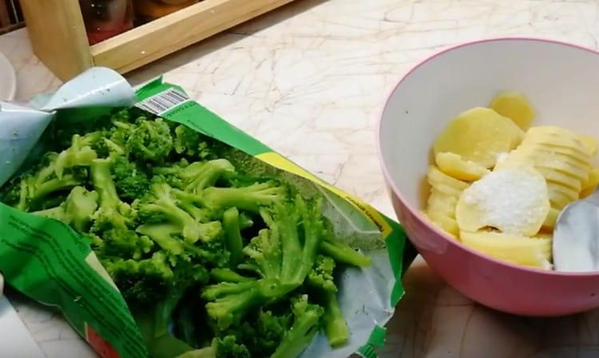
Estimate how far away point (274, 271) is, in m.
0.548
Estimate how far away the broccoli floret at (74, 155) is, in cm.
60.8
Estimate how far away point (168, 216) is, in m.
0.558
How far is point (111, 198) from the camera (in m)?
0.569
